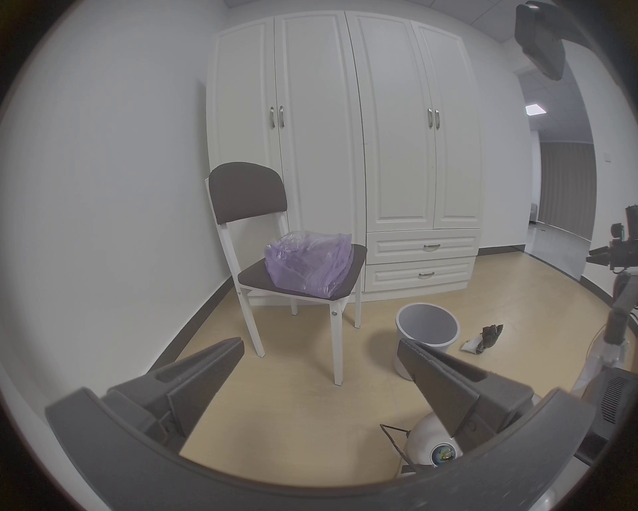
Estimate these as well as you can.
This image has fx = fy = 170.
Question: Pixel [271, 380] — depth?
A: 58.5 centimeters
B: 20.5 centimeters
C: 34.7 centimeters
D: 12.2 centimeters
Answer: A

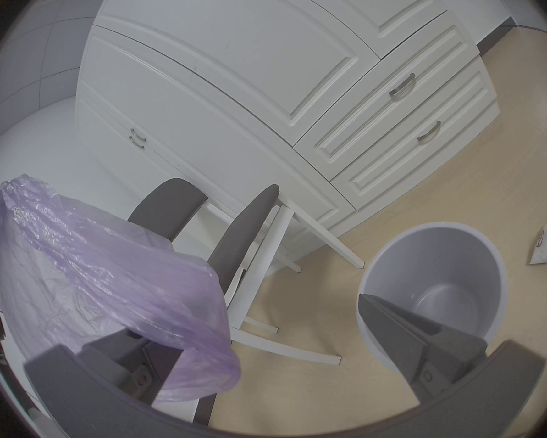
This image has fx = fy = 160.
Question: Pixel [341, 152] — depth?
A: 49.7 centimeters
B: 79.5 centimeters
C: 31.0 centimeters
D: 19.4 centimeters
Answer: A

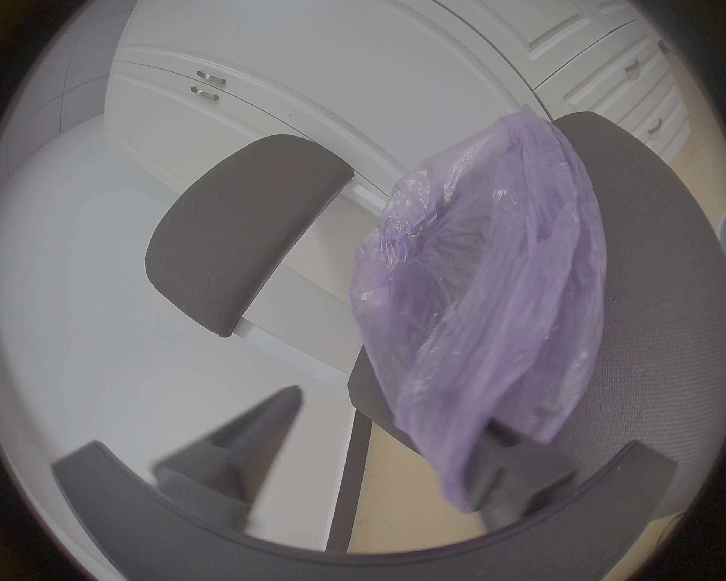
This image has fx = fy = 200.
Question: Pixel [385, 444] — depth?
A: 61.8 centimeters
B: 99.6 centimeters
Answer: A

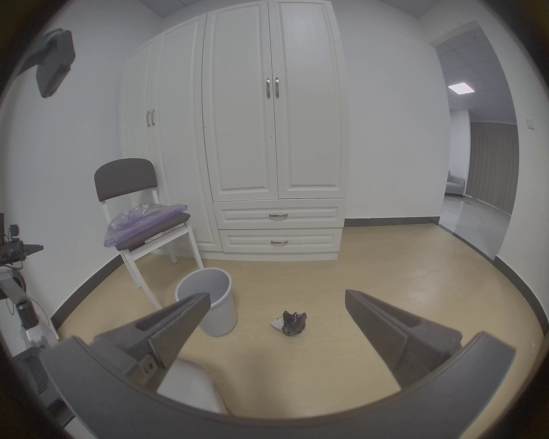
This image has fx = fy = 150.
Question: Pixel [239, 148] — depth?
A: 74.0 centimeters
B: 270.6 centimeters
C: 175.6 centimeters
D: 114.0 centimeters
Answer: A

